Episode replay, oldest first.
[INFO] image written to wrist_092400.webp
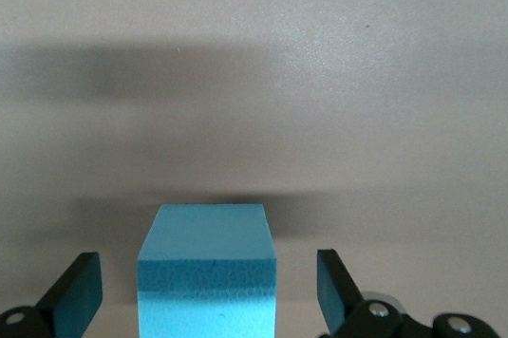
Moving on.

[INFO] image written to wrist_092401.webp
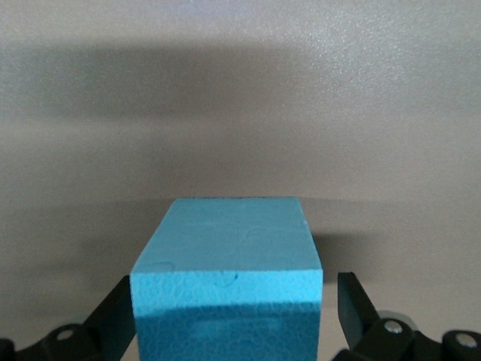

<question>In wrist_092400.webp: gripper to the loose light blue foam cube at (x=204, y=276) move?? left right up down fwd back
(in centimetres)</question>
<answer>Left by 0.2cm / down by 0.5cm / back by 1.0cm</answer>
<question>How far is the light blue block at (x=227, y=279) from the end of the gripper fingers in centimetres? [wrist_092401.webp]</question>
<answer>Around 6.7cm</answer>
